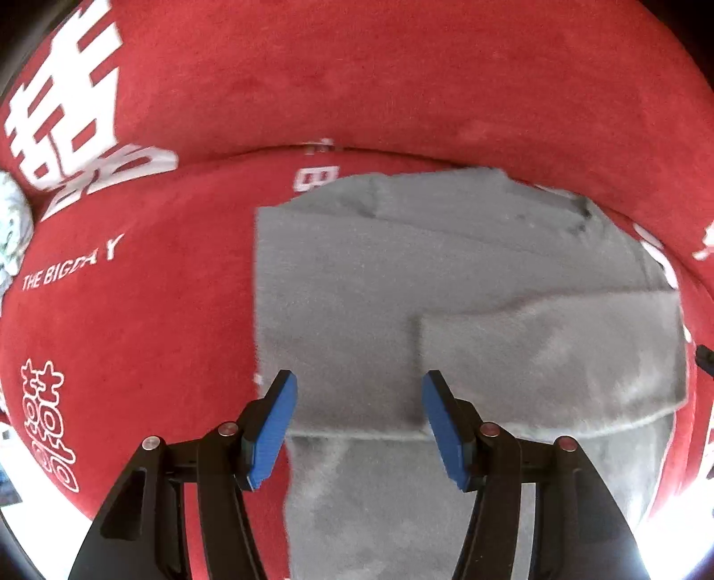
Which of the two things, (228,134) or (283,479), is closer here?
(283,479)

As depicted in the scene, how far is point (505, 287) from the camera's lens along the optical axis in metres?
0.186

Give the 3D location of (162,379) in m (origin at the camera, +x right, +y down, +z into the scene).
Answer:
(-0.164, 0.063, 0.181)

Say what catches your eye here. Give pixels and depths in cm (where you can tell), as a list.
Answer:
- red blanket (155, 335): 19.0 cm
- sleeve (548, 357)
- grey sweater (357, 276): 18.9 cm

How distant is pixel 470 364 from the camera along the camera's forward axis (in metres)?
0.169

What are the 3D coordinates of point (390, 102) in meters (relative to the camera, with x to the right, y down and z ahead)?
(0.022, -0.140, 0.153)

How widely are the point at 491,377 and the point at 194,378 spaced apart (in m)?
0.216

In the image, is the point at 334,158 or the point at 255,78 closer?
the point at 255,78

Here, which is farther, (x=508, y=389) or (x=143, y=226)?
(x=143, y=226)

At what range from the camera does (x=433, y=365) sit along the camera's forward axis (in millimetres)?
170

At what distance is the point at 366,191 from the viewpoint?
21.7 centimetres

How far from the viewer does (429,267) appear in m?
0.190

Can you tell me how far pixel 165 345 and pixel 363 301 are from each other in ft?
0.555

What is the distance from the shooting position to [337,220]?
0.652ft

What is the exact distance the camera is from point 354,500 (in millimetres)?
147

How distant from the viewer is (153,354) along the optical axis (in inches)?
7.34

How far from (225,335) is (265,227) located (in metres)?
0.087

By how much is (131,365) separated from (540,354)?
0.339 m
